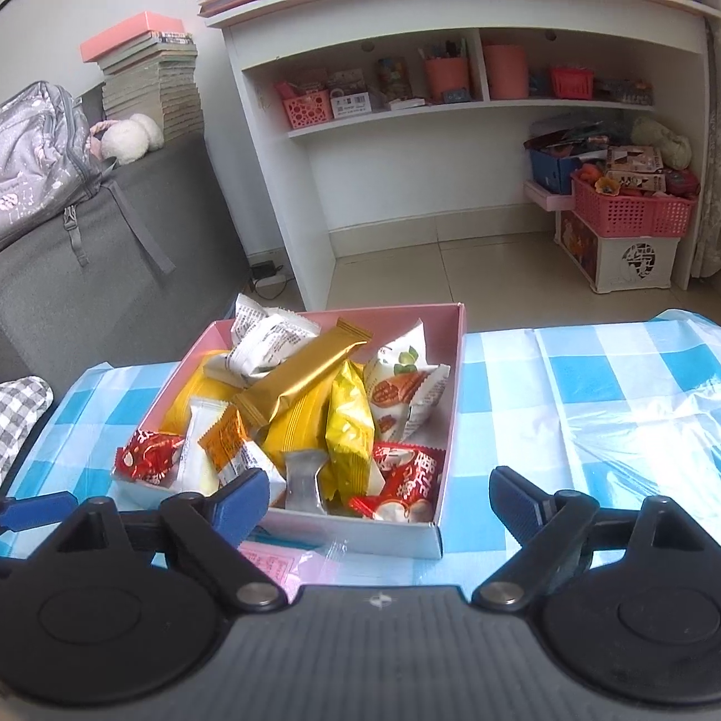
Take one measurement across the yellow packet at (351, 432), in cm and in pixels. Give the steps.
Physical size ~ 2.8 cm
Opposite edges: (326, 430), (373, 434)
Apparent size = sqrt((373 - 326)**2 + (434 - 430)**2) = 47 px
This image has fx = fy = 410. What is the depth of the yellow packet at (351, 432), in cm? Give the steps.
Depth = focal length * physical size / apparent size = 410 * 2.8 / 47 = 24.4 cm
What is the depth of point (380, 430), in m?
0.278
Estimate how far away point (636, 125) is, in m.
0.733
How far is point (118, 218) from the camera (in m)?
0.606
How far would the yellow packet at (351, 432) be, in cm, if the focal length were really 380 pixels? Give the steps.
Depth = focal length * physical size / apparent size = 380 * 2.8 / 47 = 22.6 cm
